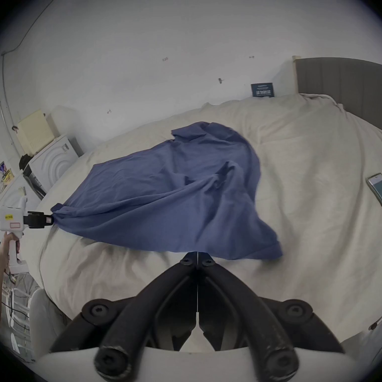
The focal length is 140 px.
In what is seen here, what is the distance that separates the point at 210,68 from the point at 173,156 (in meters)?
0.884

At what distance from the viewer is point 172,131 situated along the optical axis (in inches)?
16.19

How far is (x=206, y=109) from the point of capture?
753mm

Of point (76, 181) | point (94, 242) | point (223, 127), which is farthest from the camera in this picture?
point (76, 181)

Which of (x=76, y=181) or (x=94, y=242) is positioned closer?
(x=94, y=242)

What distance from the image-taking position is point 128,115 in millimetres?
1044

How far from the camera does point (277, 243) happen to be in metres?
0.132

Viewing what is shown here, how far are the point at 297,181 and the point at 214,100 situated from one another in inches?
38.44

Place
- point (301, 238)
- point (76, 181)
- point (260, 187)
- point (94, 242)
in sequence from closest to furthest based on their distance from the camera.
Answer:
point (301, 238) → point (260, 187) → point (94, 242) → point (76, 181)

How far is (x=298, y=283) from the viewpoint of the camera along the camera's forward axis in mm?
98

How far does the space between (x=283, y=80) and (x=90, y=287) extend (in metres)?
1.422

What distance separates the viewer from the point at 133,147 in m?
0.561

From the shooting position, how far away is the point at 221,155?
29.2 centimetres

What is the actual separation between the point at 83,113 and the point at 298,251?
1.750m

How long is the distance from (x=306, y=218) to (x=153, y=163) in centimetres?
36.6

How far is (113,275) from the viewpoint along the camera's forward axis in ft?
0.583

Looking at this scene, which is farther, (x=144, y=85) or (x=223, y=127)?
(x=144, y=85)

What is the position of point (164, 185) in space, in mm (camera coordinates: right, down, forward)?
(-54, -10, 282)

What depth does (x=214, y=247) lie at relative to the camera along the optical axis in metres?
0.159

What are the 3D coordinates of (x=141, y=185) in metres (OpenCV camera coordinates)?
(-0.112, -0.011, 0.307)

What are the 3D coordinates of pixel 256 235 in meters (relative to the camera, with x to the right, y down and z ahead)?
(0.075, 0.052, 0.145)

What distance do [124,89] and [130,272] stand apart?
50.13 inches

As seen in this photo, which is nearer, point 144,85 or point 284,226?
point 284,226
